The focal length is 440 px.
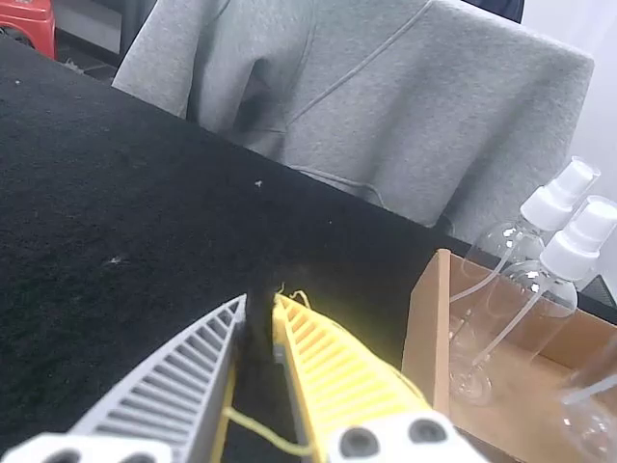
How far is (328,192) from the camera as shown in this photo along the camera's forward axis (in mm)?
434

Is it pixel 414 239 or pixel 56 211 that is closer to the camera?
pixel 56 211

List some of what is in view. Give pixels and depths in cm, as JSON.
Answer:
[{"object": "grey garment", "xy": [386, 116], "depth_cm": 51.3}]

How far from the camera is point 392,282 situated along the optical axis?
1.161ft

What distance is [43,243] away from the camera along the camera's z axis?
0.27 meters

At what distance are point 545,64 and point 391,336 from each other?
360mm

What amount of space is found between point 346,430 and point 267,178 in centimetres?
34.8

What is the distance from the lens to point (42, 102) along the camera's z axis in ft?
1.28

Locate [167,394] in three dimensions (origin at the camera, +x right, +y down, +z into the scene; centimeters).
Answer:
(-2.7, 3.5, 9.1)

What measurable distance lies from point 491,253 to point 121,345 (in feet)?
0.75

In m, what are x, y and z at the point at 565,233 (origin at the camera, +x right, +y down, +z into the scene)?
(0.137, 0.004, 0.226)

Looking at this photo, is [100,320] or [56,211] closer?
[100,320]

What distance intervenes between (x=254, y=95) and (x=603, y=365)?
447 millimetres

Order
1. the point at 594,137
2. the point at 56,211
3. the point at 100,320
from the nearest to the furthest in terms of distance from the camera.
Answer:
the point at 100,320, the point at 56,211, the point at 594,137

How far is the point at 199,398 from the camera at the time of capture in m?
0.09

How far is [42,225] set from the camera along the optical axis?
0.924 ft

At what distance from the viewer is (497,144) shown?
1.685 ft

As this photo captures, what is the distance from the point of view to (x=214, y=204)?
35.7 centimetres
